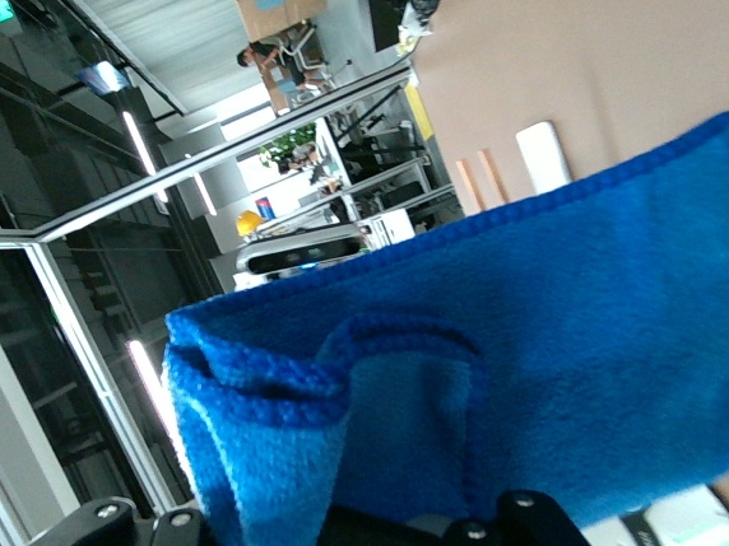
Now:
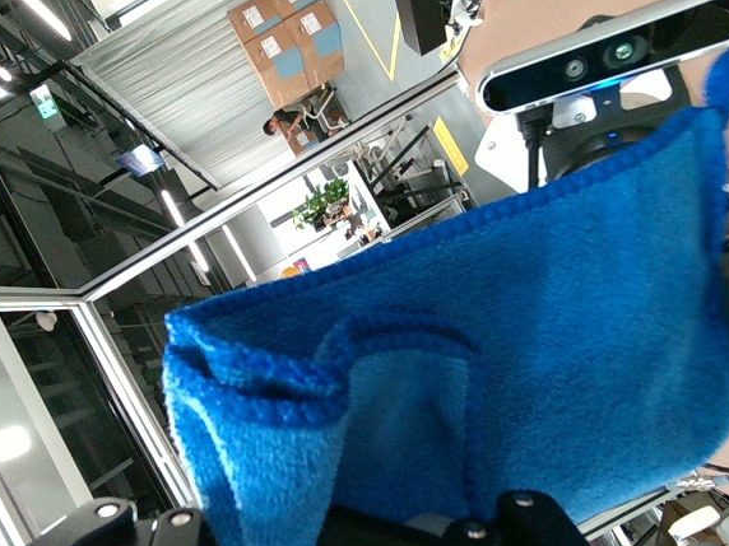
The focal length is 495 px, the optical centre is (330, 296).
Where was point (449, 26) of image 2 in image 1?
[403, 29]
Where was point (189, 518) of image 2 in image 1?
on the gripper
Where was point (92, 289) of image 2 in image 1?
[48, 230]
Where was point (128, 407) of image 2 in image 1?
[74, 343]
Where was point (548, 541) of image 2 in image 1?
on the gripper
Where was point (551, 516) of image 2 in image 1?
on the gripper
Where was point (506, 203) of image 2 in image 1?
moved
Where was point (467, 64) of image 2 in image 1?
[419, 62]
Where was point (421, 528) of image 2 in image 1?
on the gripper
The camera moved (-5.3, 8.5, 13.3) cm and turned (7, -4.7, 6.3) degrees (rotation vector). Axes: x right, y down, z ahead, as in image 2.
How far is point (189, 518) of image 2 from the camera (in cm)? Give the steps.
Same point in image 1: it moves with the camera, so can't triangulate
Estimated depth ≈ 10.7 cm
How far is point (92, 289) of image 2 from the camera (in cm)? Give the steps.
Same point in image 1: (48, 230)
Lens distortion: small
Without the rotation = (48, 230) rotated by (-7, 4.7, -6.3) degrees = (99, 320)
Shift in y = 320 - 289 = 31 px
Pixels from centre = 320 - 296 = 24 px
Depth = (focal length × move down - pixels from centre × move ahead) / shift = (495 × 8.5 - 24 × 13.3) / 31 = (4207.5 - 319.2) / 31 = 3888.3 / 31 = 125.4 cm
